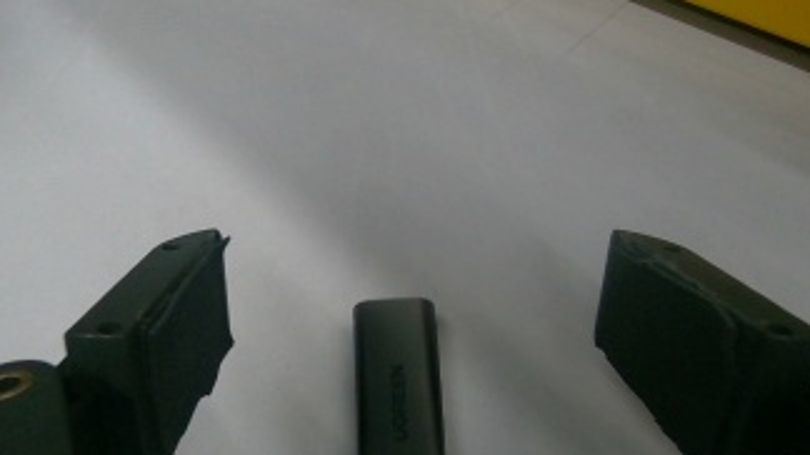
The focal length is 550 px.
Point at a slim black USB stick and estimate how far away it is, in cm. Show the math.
Position in the image: (398, 361)
Edges: (358, 426), (441, 423)
Apparent size = √((441 - 358)² + (426 - 423)²) = 83 px
Real size ≈ 1.6 cm
Depth = focal length × real size / apparent size = 550 × 1.6 / 83 = 10.6 cm
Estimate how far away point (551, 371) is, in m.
0.12
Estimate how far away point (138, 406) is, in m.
0.07
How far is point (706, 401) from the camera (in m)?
0.07
